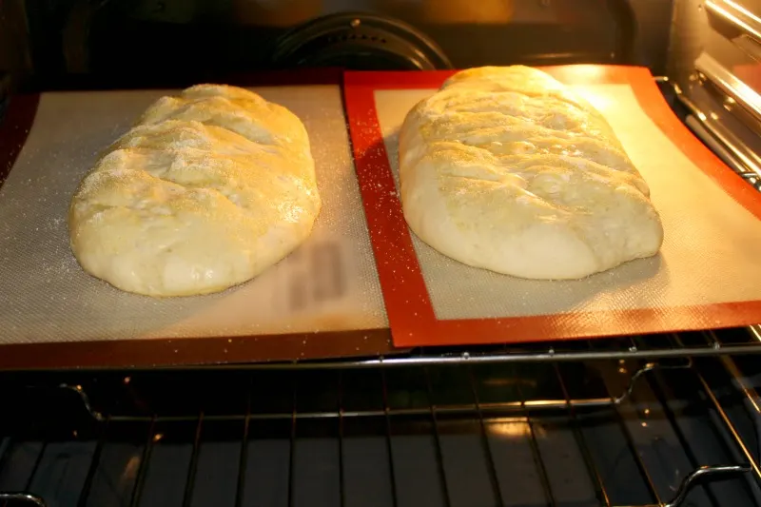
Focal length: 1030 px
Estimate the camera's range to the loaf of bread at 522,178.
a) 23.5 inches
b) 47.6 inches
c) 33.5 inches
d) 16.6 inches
c
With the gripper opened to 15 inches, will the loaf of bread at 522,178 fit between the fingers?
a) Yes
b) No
a
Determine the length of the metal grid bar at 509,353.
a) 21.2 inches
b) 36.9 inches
a
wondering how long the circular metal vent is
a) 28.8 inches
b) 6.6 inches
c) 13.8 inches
b
